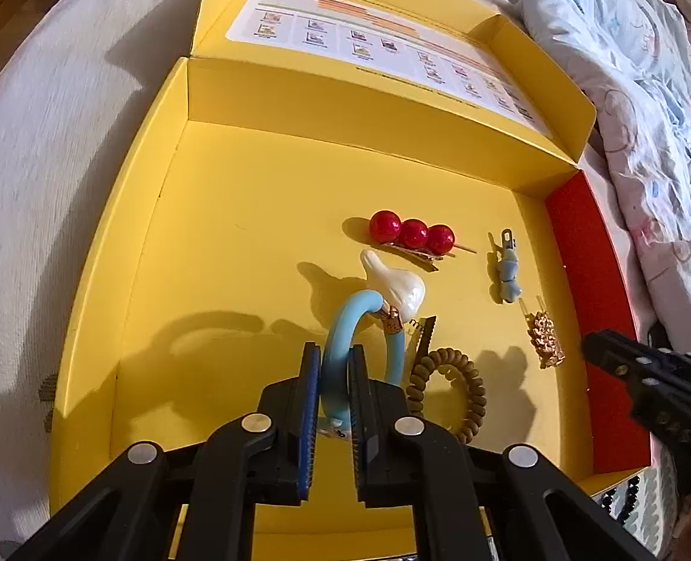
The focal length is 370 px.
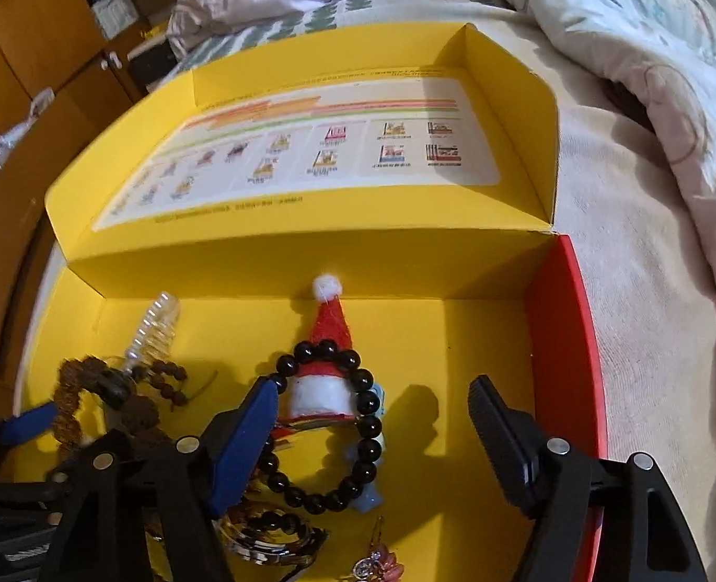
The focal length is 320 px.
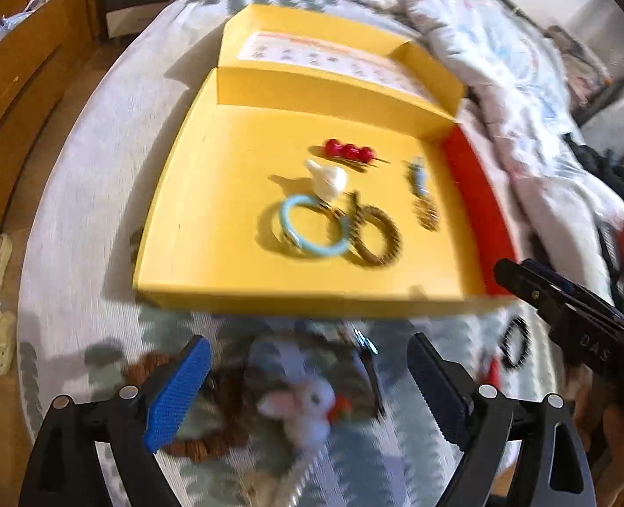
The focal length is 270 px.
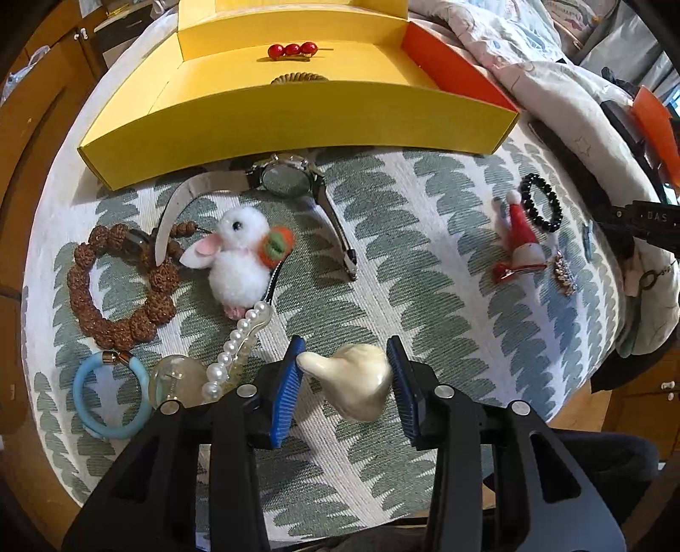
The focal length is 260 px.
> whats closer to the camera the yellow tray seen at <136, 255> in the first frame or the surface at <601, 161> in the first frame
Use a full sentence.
For the yellow tray seen at <136, 255> in the first frame versus the surface at <601, 161> in the first frame, closer to the camera is the yellow tray seen at <136, 255> in the first frame.
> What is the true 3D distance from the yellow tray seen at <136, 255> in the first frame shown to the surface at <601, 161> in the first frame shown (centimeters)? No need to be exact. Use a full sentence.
A string stretched from the yellow tray seen at <136, 255> in the first frame shown to the surface at <601, 161> in the first frame shown would measure 52 cm.
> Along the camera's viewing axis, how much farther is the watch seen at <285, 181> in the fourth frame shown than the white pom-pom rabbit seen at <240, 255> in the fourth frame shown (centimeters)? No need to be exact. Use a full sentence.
The depth offset of the watch seen at <285, 181> in the fourth frame shown relative to the white pom-pom rabbit seen at <240, 255> in the fourth frame shown is 4 cm.
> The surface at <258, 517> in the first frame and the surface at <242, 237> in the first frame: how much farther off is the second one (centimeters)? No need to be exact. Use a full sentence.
The surface at <242, 237> in the first frame is more remote from the camera than the surface at <258, 517> in the first frame by 6 cm.
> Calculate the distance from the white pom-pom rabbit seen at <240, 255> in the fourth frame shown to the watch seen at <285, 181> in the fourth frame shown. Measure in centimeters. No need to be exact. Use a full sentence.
The Euclidean distance from the white pom-pom rabbit seen at <240, 255> in the fourth frame shown to the watch seen at <285, 181> in the fourth frame shown measures 6 cm.
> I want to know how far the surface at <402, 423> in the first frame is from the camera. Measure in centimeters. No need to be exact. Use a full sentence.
The camera sees the surface at <402, 423> in the first frame at a depth of 8 cm.
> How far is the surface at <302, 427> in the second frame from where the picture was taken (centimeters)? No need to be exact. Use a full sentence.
From the lens, the surface at <302, 427> in the second frame is about 13 cm away.
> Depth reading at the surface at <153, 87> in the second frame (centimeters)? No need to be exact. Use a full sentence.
The z-distance from the camera to the surface at <153, 87> in the second frame is 100 cm.
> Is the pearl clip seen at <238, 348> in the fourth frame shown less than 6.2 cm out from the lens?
No.
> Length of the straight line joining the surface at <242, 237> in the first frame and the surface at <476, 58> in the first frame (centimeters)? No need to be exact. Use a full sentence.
The real-world distance between the surface at <242, 237> in the first frame and the surface at <476, 58> in the first frame is approximately 32 cm.
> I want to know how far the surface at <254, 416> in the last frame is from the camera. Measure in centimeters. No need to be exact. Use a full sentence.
Measured from the camera, the surface at <254, 416> in the last frame is 7 cm away.
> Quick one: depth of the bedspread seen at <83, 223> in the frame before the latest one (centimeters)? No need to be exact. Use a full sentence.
Measured from the camera, the bedspread seen at <83, 223> in the frame before the latest one is 19 cm away.
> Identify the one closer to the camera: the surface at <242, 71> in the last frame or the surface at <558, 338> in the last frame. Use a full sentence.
Measured from the camera, the closer of the surface at <242, 71> in the last frame and the surface at <558, 338> in the last frame is the surface at <558, 338> in the last frame.
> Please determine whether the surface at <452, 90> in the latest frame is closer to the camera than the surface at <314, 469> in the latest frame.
No.
